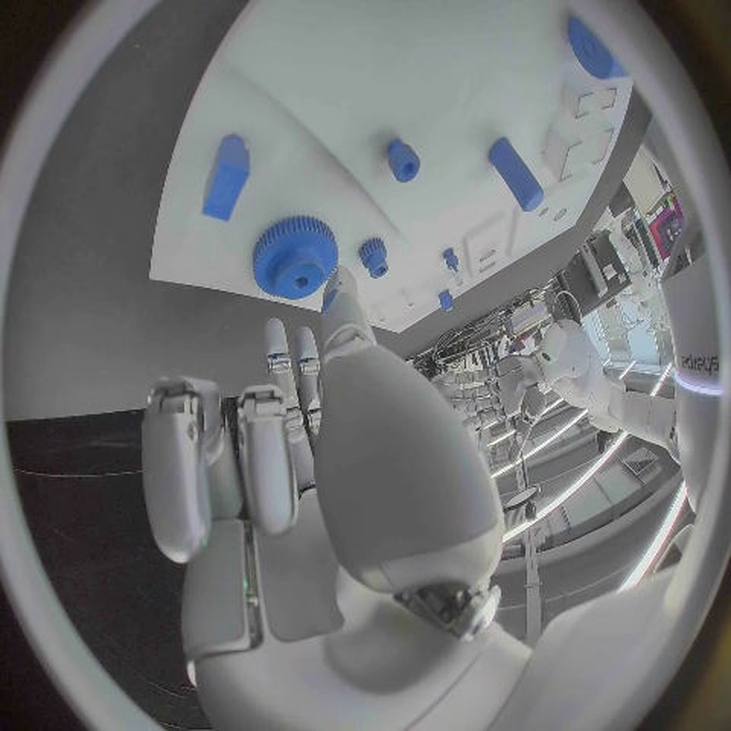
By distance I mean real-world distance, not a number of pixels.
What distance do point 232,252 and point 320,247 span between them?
2.31 inches

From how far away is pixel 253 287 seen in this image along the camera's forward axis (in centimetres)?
14.8

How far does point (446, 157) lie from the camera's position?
8.7 cm

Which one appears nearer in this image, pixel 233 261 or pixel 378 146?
pixel 378 146

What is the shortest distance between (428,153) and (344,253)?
0.09 metres

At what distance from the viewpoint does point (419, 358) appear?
34.66 inches

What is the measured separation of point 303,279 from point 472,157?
0.424 ft

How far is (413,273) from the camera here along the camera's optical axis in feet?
0.73

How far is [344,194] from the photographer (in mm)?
109

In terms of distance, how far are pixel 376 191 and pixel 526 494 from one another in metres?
1.06

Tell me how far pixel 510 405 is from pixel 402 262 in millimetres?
309

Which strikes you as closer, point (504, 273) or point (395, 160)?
point (395, 160)

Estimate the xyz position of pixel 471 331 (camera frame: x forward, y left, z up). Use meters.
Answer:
(0.672, -0.405, 0.098)

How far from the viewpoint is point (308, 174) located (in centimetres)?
8.9

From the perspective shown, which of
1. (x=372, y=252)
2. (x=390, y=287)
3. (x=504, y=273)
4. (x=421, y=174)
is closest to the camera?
(x=421, y=174)

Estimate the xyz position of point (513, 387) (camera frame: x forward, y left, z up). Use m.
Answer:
(0.319, -0.290, -0.034)

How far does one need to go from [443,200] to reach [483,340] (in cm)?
73.0

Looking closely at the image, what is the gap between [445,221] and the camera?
0.16 metres

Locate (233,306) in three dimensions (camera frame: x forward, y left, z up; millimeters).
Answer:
(159, 110, 41)

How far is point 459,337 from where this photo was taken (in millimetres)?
700

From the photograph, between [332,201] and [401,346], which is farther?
[401,346]

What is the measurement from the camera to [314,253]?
0.412 feet

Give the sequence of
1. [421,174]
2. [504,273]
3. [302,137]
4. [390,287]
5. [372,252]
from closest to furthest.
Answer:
1. [302,137]
2. [421,174]
3. [372,252]
4. [390,287]
5. [504,273]
